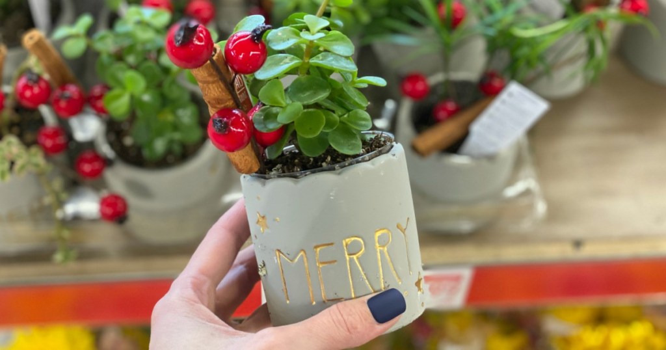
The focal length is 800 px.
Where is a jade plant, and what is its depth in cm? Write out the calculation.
Pixel: (140, 80)
Edges: (88, 15), (183, 152)
Span in pixels = √((183 - 88)² + (152 - 15)²) = 167 px
True span ≈ 11.0 cm
Depth = focal length · true span / span in pixels = 800 · 11.0 / 167 = 52.7 cm
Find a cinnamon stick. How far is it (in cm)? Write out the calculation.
Pixel: (224, 99)
Edges: (215, 45), (251, 172)
Span in pixels = √((251 - 215)² + (172 - 45)²) = 132 px
True span ≈ 5.8 cm
Depth = focal length · true span / span in pixels = 800 · 5.8 / 132 = 35.2 cm
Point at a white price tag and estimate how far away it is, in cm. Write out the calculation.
Pixel: (504, 120)
Edges: (464, 154), (536, 94)
Span in pixels = √((536 - 464)² + (154 - 94)²) = 94 px
True span ≈ 6.4 cm
Depth = focal length · true span / span in pixels = 800 · 6.4 / 94 = 54.5 cm
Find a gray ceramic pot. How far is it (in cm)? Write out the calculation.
Pixel: (335, 237)
Edges: (254, 250), (415, 223)
Span in pixels = √((415 - 254)² + (250 - 223)²) = 163 px
True span ≈ 7.7 cm
Depth = focal length · true span / span in pixels = 800 · 7.7 / 163 = 37.8 cm
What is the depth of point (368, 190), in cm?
37.2
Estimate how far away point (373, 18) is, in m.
0.633
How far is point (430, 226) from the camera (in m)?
0.592
